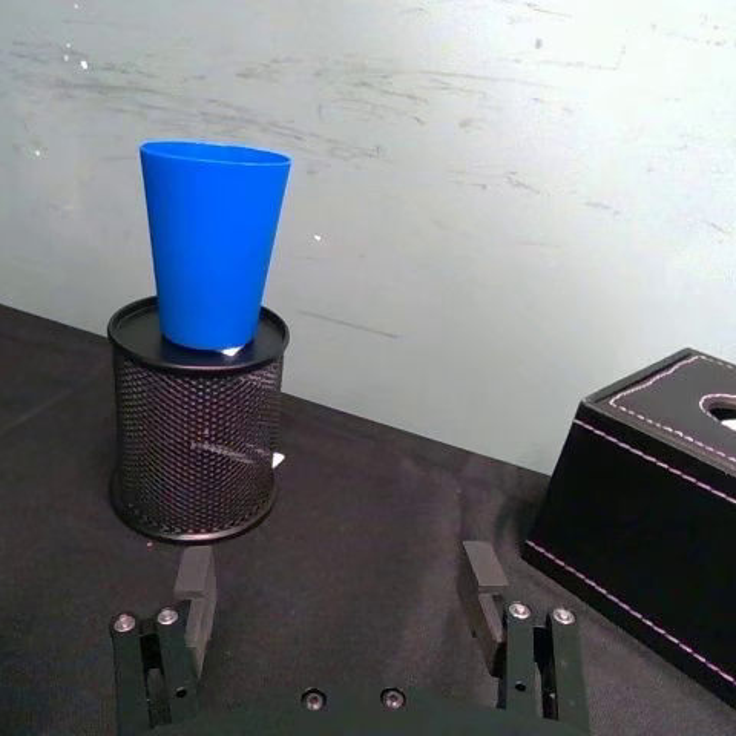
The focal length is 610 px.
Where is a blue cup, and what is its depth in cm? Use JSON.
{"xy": [213, 195], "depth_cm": 22.9}
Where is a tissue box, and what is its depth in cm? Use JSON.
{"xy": [660, 525], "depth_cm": 25.2}
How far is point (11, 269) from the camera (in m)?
0.89
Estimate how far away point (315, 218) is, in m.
0.65
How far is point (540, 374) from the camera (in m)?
0.61
